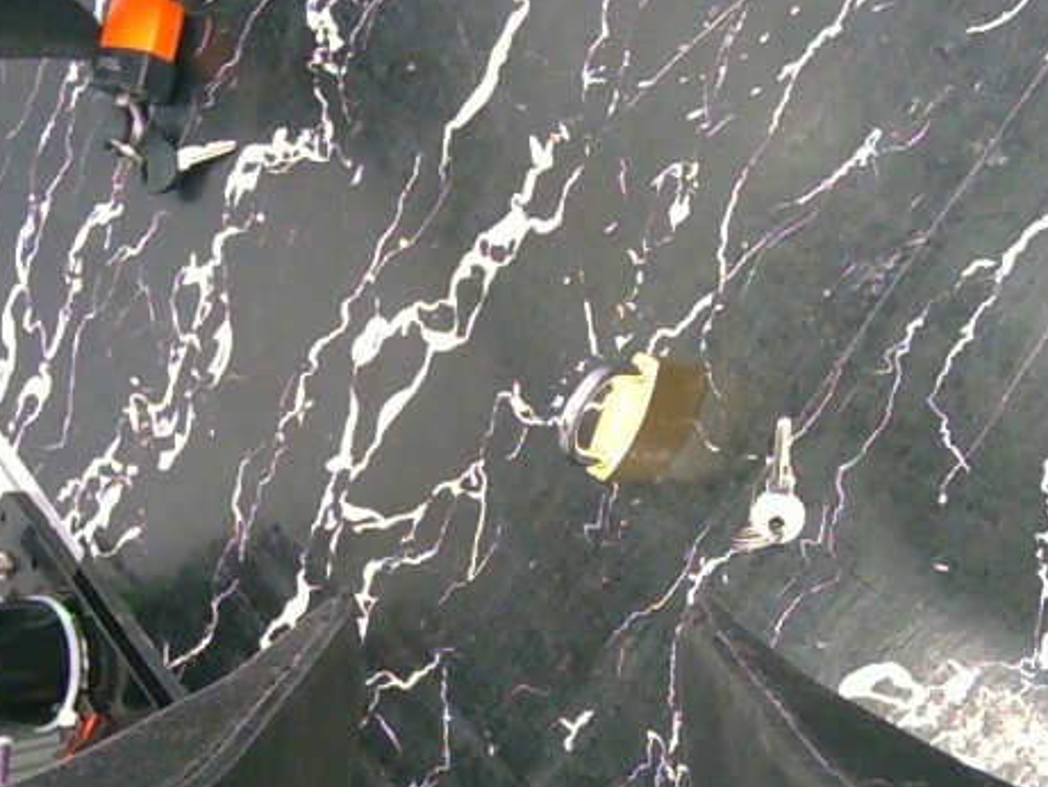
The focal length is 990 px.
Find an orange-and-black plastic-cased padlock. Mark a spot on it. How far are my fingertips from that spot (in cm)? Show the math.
Where the fingertips would meet: pixel (479, 611), depth ≈ 14.9 cm
Orange-and-black plastic-cased padlock: pixel (144, 17), depth ≈ 41.9 cm
Ahead = object depth - fingertip depth = 41.9 - 14.9 = 27.0 cm
Right of the fingertips ≈ -15.8 cm
Down from the fingertips ≈ -22.2 cm
Distance = √(ahead² + right² + down²) = √(27.0² + (-15.8)² + (-22.2)²) = 38.4 cm
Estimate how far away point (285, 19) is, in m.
0.397
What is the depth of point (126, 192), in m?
0.463
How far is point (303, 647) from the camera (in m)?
0.121
